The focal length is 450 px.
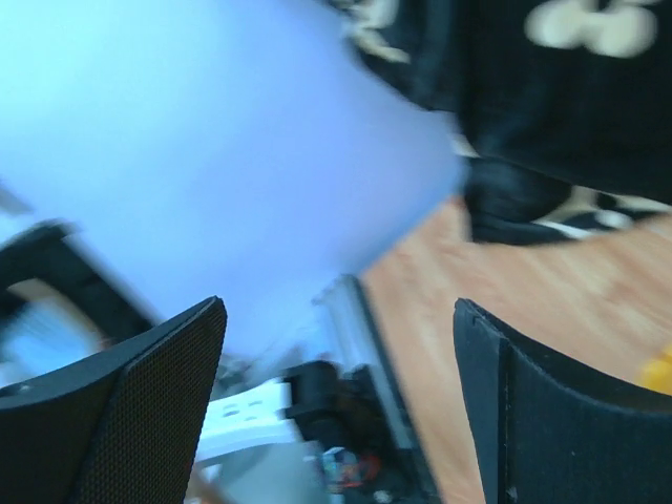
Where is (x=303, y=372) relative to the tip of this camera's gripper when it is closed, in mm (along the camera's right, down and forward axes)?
(-39, 124, 390)

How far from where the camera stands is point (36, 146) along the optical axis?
2.024 ft

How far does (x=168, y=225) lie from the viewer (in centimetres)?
72.1

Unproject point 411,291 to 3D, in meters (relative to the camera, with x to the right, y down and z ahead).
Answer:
(0.116, 0.061, 0.692)

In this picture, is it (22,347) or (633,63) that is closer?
(22,347)

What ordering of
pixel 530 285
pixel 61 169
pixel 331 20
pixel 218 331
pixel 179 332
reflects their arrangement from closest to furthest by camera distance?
pixel 179 332 < pixel 218 331 < pixel 530 285 < pixel 331 20 < pixel 61 169

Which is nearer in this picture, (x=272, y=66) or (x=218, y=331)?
(x=218, y=331)

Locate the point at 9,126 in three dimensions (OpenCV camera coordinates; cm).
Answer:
(-42.1, -16.2, 59.8)

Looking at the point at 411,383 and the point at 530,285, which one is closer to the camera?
the point at 530,285

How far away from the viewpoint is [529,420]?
0.083m

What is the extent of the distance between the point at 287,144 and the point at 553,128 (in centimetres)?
37.8

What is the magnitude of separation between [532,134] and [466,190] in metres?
0.156

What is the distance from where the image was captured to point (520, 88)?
1.468 feet

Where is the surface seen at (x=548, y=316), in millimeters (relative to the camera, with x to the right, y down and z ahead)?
(245, 74, 507)

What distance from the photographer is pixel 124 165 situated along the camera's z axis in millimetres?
653

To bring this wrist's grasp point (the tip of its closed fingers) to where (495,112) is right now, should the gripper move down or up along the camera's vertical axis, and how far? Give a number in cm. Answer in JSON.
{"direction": "up", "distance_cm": 17.3}

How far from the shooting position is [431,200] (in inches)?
30.70

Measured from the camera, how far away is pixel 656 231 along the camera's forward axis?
46.6 centimetres

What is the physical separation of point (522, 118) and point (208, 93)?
1.339 ft

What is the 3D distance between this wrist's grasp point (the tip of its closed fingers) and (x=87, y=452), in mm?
86

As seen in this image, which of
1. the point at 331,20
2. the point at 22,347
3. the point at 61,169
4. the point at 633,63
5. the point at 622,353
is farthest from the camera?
the point at 61,169

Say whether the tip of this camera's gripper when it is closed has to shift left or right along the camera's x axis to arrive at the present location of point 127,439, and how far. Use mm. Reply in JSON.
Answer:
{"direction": "left", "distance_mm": 41}

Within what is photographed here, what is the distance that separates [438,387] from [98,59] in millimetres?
594

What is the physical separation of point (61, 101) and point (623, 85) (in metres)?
0.650

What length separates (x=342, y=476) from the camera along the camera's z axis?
1.888 ft

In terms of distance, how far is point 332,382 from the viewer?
53.2 centimetres

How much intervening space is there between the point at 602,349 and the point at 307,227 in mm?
477
